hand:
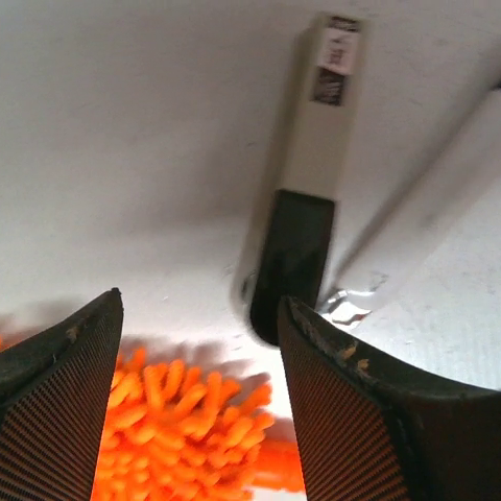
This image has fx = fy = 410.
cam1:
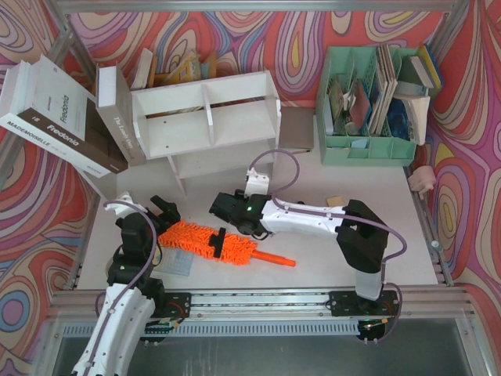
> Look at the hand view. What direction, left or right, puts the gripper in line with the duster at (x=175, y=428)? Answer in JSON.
{"value": "left"}
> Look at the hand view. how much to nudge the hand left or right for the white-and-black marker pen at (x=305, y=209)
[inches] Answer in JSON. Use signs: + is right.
{"right_in": 1.6}
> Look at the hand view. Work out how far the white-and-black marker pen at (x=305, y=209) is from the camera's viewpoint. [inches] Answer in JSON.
{"value_in": 6.5}
